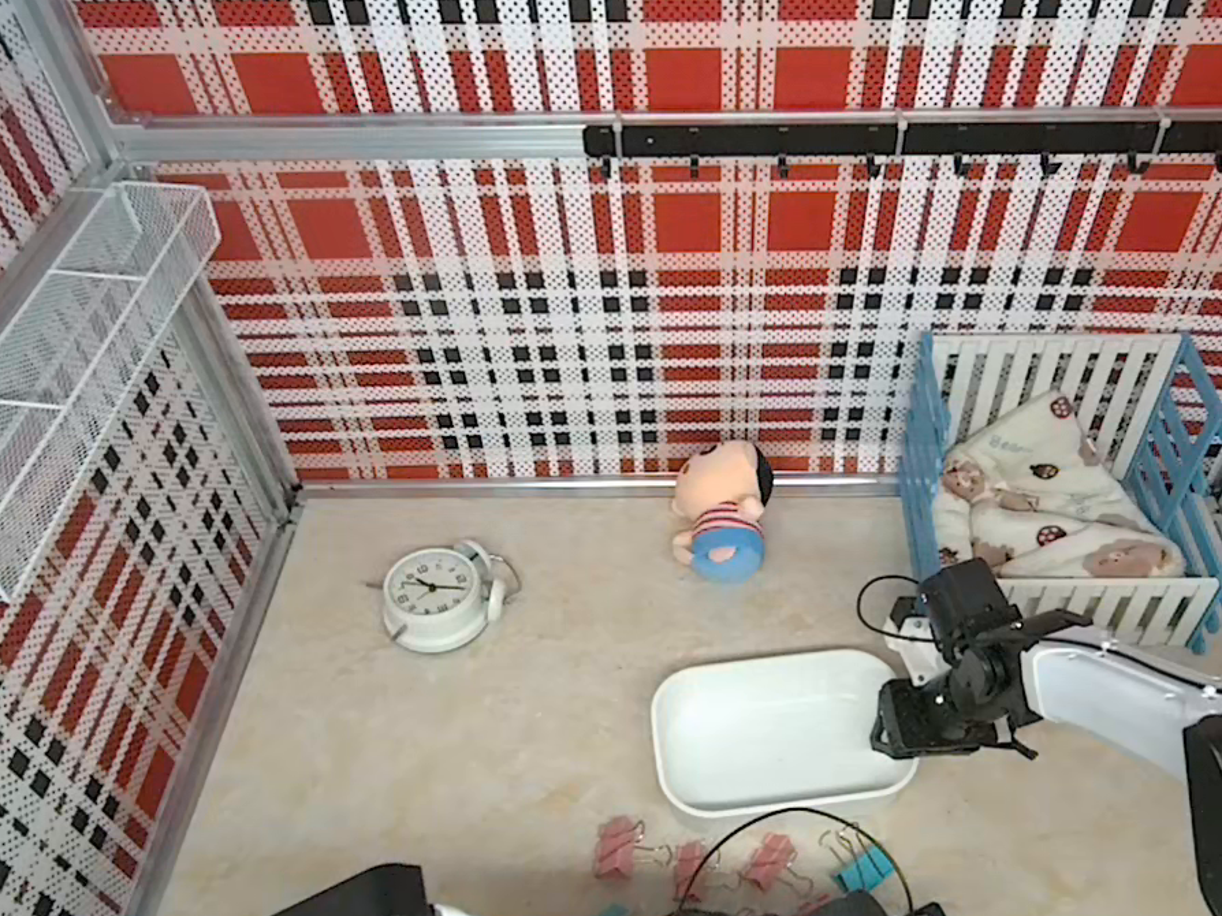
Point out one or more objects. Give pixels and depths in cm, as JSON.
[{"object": "white alarm clock", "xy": [438, 600], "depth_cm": 107.5}, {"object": "blue white toy crib", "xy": [1090, 475], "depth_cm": 118.3}, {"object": "black hook rail", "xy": [602, 144], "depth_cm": 89.9}, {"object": "printed crib blanket", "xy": [1032, 494], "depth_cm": 119.1}, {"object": "pink baby doll toy", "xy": [723, 487], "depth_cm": 113.1}]
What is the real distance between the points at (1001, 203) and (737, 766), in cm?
62.2
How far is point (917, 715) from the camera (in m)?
0.884
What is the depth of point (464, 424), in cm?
123.3
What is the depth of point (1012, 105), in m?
0.914
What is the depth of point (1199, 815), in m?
0.546
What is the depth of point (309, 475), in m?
1.282
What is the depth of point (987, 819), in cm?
95.8
